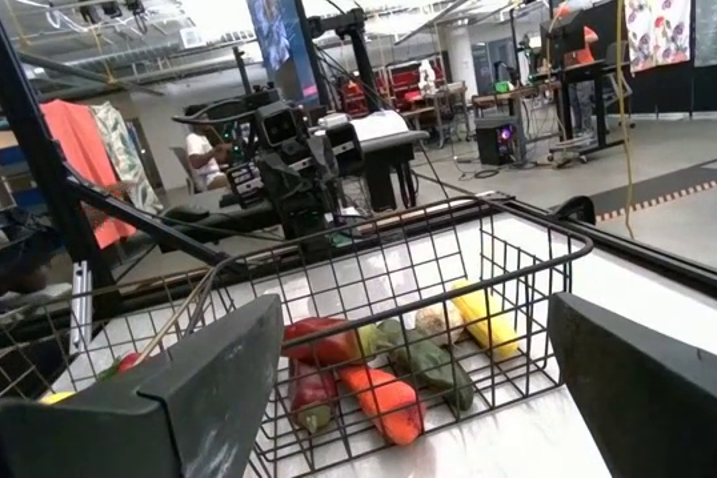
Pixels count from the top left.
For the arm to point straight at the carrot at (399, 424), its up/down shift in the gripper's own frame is 177 mm down.
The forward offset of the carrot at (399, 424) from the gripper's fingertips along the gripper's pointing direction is 149 mm.
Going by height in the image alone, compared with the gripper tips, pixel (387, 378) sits lower.
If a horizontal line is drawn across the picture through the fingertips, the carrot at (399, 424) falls below it.
